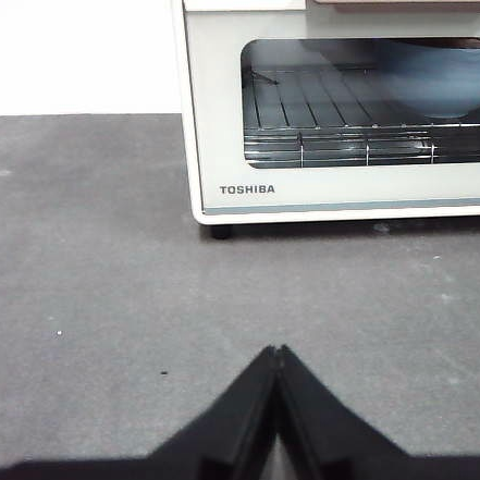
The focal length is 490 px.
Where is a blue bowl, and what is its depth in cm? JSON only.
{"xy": [443, 82], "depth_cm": 34.3}
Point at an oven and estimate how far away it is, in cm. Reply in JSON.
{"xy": [447, 142], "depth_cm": 36.8}
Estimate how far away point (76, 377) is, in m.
0.283
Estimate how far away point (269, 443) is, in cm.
10.8
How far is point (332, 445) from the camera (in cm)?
8.1
